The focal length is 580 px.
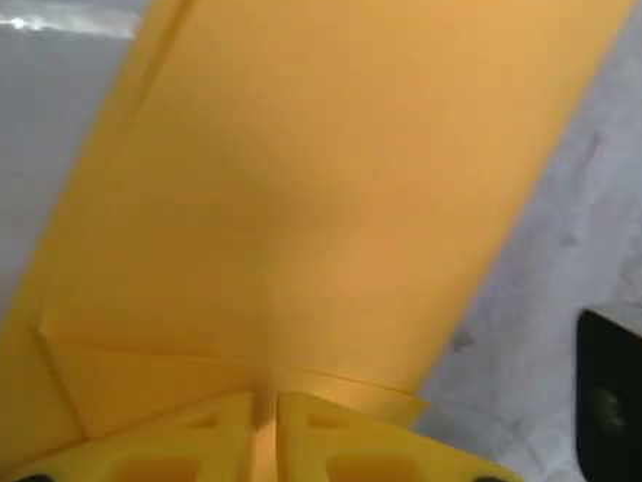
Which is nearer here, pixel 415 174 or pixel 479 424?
pixel 415 174

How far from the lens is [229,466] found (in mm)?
68

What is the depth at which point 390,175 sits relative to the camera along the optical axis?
0.098m

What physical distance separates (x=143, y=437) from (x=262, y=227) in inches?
1.24

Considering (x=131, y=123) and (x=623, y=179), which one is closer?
(x=131, y=123)

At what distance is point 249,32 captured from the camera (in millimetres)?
66

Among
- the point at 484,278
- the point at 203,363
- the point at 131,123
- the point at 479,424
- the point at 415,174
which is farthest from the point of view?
the point at 479,424

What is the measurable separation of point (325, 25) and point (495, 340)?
4.48 inches

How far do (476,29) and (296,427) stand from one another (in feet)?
0.236

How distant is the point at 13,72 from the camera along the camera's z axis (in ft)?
0.160

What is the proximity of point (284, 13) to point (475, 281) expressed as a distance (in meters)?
0.088

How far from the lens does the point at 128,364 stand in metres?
0.072

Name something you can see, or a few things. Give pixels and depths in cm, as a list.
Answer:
- paper (357, 146): 8.9 cm

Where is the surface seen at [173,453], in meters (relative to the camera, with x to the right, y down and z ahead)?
(-0.018, 0.026, 0.070)

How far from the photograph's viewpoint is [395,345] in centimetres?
12.1

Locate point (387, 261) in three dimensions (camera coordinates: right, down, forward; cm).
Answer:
(1.2, 0.4, 10.8)

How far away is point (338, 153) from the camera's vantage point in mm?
86

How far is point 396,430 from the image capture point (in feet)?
0.259
